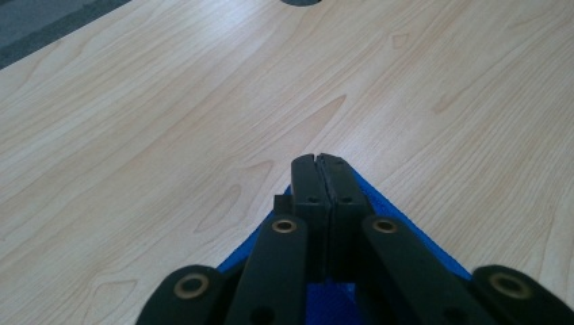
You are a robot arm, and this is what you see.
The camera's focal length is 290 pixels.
Operator: checking depth order, pixel (237, 126) or pixel (405, 56) nearer the camera?
Robot: pixel (237, 126)
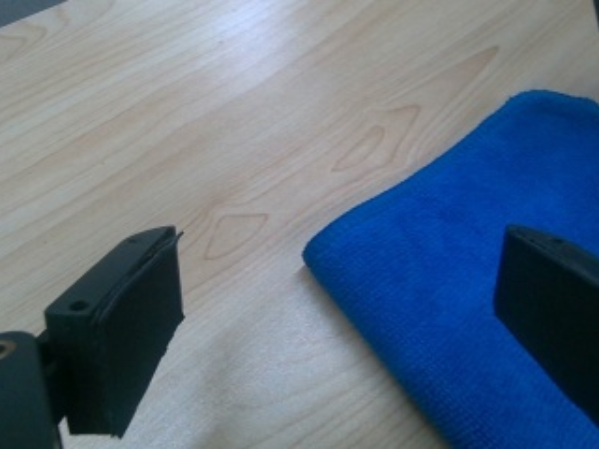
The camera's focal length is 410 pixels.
Operator: checking depth order, pixel (549, 259) or pixel (397, 412) nearer the camera?
Robot: pixel (549, 259)
